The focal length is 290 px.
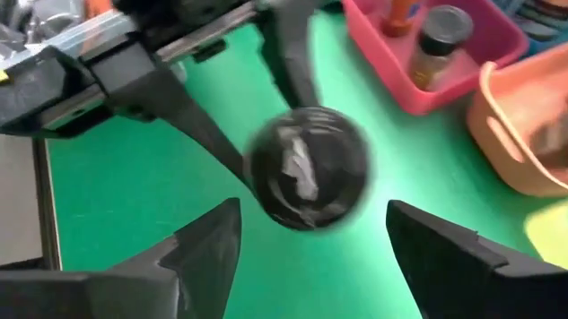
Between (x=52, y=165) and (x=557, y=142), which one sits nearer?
(x=557, y=142)

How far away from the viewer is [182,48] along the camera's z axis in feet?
0.453

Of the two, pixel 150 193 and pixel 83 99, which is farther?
pixel 150 193

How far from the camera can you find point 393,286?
0.993ft

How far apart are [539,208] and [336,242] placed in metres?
0.215

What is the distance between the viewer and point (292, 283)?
0.321 m

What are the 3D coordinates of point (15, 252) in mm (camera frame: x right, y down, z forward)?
(-358, 124, 394)

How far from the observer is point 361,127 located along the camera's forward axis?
364mm

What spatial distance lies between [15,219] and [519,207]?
63.5 centimetres

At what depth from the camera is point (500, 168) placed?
30.5 cm

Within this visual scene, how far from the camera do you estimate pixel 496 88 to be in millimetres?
327

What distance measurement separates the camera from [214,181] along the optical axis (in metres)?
0.376

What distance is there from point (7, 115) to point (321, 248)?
28.7cm

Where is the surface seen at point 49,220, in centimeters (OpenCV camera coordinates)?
(-31.9, 8.4, 40.1)

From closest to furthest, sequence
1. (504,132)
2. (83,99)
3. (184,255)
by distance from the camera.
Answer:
(184,255) < (83,99) < (504,132)

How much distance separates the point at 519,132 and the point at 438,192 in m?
0.115

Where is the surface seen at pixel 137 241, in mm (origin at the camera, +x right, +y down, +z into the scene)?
(-183, 103, 368)

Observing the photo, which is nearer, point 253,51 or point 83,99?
point 83,99

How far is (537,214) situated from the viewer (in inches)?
11.77

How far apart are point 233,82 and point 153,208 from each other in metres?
0.201

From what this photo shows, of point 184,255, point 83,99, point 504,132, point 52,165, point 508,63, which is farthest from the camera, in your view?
point 52,165

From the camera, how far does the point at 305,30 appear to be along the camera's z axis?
0.135m
